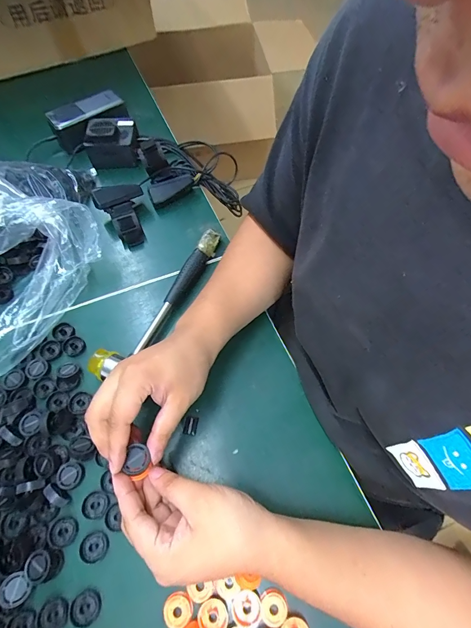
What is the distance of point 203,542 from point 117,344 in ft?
0.831

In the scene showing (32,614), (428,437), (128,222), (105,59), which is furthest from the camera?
(105,59)

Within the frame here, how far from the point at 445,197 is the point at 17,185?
1.726ft

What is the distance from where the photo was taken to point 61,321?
423 millimetres

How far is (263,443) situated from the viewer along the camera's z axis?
1.211ft

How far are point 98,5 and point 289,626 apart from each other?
1005mm

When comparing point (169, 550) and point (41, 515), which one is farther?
point (41, 515)

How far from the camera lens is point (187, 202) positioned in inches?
20.48

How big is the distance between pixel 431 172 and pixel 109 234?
1.450 ft

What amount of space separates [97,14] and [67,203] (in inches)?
20.96

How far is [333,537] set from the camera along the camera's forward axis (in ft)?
0.901

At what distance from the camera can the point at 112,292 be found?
44.6cm

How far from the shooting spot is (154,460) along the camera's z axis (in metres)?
0.288

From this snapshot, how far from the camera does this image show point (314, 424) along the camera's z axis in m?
0.381

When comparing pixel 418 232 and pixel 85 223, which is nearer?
pixel 418 232

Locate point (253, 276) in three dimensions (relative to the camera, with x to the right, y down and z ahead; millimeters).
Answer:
(21, -44, 381)

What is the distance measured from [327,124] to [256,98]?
3.956 feet

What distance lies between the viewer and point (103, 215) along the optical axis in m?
0.512

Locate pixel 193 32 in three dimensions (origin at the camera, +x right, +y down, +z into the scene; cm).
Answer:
(-15.7, -105.3, 122.5)

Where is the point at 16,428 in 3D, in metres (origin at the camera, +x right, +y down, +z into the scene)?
(-0.233, 0.122, 0.348)

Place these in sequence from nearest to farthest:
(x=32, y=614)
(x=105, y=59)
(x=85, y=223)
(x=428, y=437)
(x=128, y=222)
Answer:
(x=428, y=437) < (x=32, y=614) < (x=85, y=223) < (x=128, y=222) < (x=105, y=59)

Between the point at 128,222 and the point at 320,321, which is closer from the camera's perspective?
the point at 320,321

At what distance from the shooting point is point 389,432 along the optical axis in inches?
10.41
